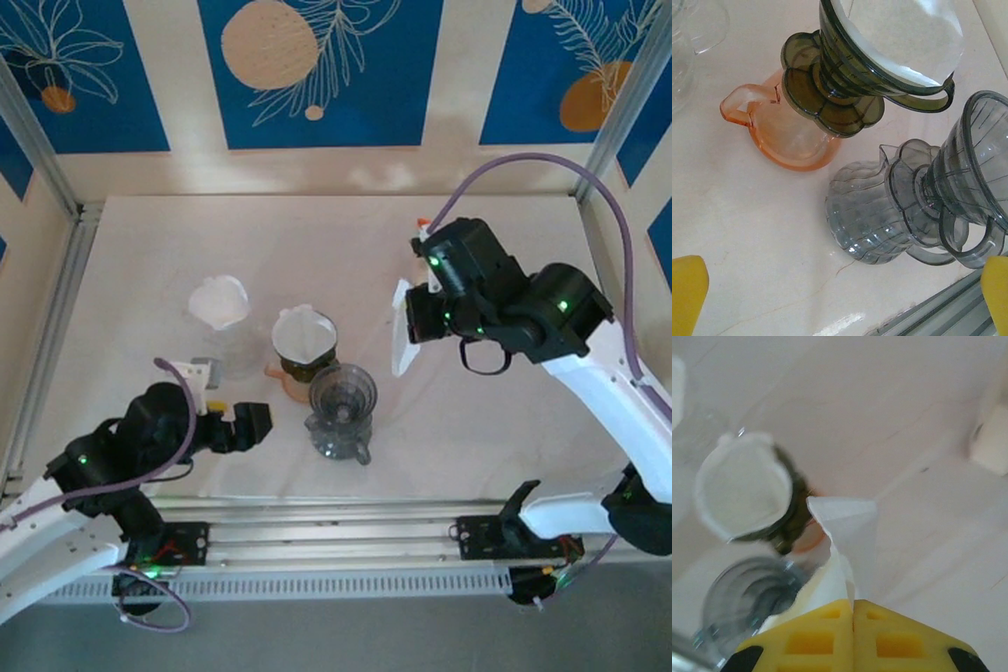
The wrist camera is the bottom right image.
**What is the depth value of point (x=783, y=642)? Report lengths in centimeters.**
6.5 cm

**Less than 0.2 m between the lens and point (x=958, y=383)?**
no

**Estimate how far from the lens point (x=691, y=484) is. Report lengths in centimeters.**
50.5 cm

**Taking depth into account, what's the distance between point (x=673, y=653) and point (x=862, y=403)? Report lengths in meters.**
0.480 m

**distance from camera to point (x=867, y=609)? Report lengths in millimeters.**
82 mm

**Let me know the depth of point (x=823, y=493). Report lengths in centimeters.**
45.6 cm

